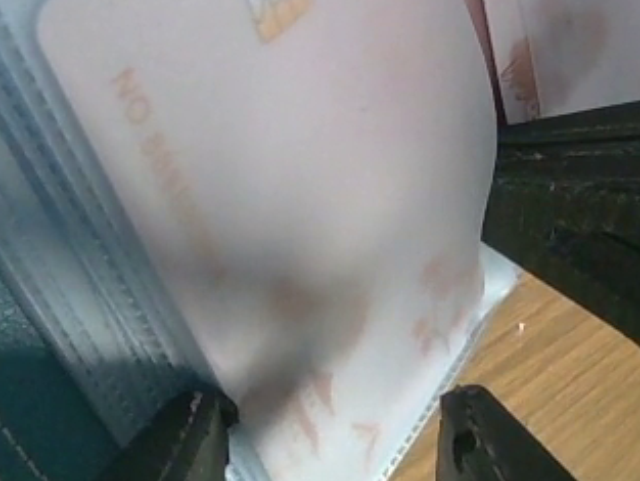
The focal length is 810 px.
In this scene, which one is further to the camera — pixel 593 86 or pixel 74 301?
pixel 593 86

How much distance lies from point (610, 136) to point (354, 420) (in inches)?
2.23

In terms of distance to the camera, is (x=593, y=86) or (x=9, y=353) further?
(x=593, y=86)

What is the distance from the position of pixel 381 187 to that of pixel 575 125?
1.44 inches

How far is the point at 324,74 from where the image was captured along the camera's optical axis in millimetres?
92

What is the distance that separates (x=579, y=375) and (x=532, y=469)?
13.5 centimetres

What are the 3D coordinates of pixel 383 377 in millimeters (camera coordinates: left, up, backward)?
(-9, -20, -120)

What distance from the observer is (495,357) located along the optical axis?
166 mm

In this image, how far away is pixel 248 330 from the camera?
9.4cm

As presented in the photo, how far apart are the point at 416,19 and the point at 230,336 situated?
0.05m

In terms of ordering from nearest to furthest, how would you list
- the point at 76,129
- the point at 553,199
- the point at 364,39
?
1. the point at 76,129
2. the point at 364,39
3. the point at 553,199

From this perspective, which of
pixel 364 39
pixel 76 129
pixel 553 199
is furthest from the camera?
pixel 553 199

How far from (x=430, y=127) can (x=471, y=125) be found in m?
0.01

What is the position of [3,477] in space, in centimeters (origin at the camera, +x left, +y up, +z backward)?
(3.3, -2.5, -8.7)

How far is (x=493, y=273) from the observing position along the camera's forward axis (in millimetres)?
141

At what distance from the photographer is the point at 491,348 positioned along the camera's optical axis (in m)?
0.16

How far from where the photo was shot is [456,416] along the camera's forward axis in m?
0.09

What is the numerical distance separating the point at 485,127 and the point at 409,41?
0.03m

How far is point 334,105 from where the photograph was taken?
3.74 inches

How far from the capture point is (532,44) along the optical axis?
12.6 cm

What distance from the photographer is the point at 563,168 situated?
11.9 cm

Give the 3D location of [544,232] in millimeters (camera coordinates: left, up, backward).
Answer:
(-35, 1, -125)

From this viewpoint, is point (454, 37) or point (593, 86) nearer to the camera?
point (454, 37)
